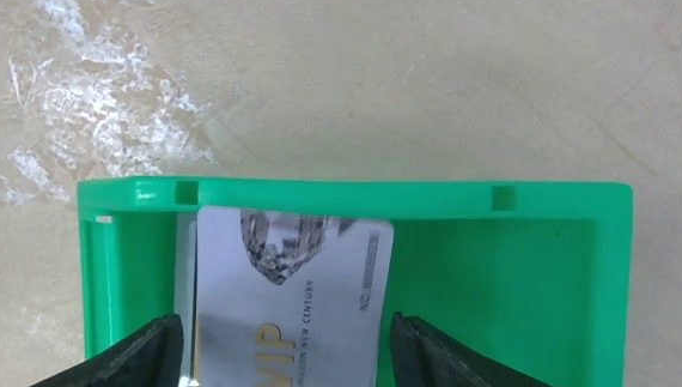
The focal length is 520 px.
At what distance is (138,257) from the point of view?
0.190 m

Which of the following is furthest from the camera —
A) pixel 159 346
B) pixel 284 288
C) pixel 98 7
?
pixel 98 7

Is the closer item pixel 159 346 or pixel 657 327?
pixel 159 346

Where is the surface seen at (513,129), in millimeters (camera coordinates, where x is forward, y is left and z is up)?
(227, -72, 26)

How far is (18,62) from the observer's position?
8.65 inches

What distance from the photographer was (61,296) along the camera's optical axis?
0.223 m

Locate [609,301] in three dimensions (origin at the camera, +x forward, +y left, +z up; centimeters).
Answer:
(14.9, -7.4, -3.0)

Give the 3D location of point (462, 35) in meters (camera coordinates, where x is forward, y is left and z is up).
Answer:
(0.226, -0.050, 0.066)

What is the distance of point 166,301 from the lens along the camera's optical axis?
21.1 cm

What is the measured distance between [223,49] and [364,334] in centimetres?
13.9

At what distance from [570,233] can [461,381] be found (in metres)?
0.090

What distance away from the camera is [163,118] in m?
0.222

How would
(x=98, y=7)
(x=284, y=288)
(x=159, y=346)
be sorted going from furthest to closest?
1. (x=98, y=7)
2. (x=284, y=288)
3. (x=159, y=346)

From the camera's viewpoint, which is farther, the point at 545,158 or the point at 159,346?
the point at 545,158

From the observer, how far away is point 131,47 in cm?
22.1

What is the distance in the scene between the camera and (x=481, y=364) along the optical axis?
0.099 m

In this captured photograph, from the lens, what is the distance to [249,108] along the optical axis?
223 millimetres

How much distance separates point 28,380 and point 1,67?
14.3 cm

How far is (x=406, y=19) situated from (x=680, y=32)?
113mm

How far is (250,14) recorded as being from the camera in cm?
22.3

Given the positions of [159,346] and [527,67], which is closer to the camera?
[159,346]

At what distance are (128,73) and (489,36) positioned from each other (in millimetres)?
156
